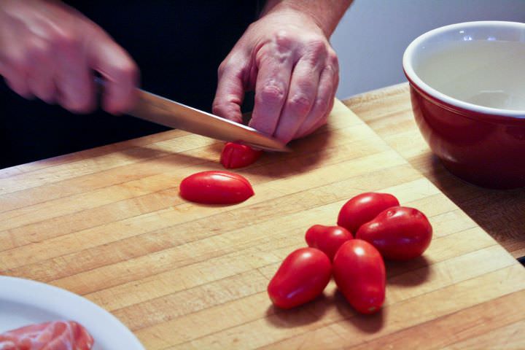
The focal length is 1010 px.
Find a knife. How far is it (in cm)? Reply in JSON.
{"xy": [200, 122], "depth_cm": 80.0}
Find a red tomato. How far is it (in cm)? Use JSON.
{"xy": [398, 232], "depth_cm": 69.3}
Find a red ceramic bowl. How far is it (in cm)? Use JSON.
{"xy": [472, 98], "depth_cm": 84.8}
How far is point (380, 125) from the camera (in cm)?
86.4
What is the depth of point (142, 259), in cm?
71.8
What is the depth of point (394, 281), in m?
0.693
